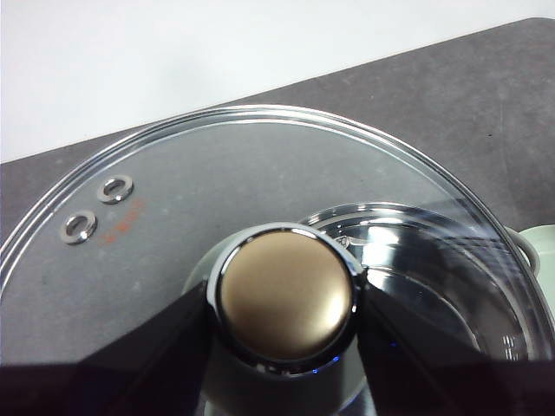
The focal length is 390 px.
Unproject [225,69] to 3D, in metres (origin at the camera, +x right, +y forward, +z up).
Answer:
(-0.108, 0.724, 0.255)

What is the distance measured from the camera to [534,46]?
2.780 ft

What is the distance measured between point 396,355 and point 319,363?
2.0 cm

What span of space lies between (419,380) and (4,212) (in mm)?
719

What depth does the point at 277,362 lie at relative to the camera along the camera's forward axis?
9.8 centimetres

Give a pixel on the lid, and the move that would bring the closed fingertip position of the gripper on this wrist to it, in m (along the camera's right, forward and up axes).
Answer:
[173,199], offset (-0.051, 0.050, 0.031)

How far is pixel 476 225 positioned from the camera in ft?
0.58

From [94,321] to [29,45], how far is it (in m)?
0.60

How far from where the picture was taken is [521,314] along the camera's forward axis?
162 millimetres

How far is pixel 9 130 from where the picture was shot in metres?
0.66

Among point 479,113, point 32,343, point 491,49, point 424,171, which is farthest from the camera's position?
point 491,49

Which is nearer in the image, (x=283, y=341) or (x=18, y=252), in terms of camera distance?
(x=283, y=341)

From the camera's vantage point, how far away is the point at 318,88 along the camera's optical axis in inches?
31.51

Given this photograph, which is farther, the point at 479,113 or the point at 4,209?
the point at 479,113

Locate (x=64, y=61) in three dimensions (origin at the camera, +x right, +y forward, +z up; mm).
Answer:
(-345, 622, 231)

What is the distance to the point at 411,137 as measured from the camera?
0.67m

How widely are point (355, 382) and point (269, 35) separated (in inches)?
27.52

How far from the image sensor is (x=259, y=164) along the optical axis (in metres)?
0.19
